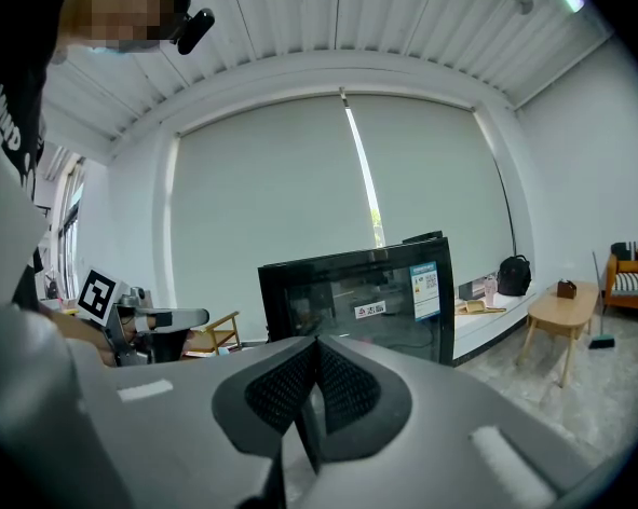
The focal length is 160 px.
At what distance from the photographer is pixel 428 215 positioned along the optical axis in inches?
46.06

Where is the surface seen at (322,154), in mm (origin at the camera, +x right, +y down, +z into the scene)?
(27, -796, 1192)

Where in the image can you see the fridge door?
(364, 298)

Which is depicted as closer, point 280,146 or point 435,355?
point 435,355

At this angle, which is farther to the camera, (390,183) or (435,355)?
(390,183)

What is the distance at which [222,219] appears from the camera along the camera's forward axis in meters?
1.190

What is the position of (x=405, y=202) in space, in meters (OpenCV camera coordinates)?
(0.677, -0.413, 1.173)

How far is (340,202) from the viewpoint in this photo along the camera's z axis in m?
1.184

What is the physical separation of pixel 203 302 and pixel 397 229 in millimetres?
1680

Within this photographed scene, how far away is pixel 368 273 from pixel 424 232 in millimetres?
1182

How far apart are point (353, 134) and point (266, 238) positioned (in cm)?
113.0

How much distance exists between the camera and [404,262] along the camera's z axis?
287 millimetres

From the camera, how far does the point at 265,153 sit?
1196mm

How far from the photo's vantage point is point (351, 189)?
1185 millimetres

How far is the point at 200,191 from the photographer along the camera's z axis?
3.925ft

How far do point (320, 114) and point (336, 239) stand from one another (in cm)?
113.9

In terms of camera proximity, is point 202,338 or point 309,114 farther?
point 309,114

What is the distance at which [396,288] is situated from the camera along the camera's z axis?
284 millimetres
